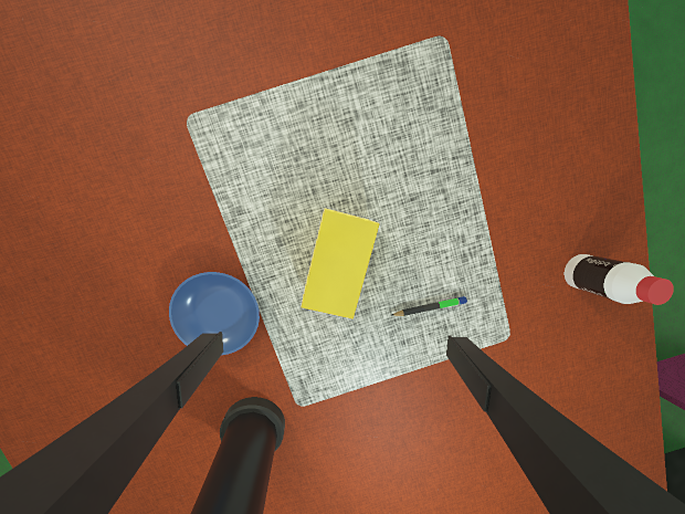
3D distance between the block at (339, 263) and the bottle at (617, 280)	0.334 m
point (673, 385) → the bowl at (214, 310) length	2.064 m
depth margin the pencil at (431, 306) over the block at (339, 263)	0.087 m
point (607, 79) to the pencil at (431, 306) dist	0.372 m
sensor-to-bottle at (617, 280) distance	0.353 m
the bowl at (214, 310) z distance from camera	0.395 m
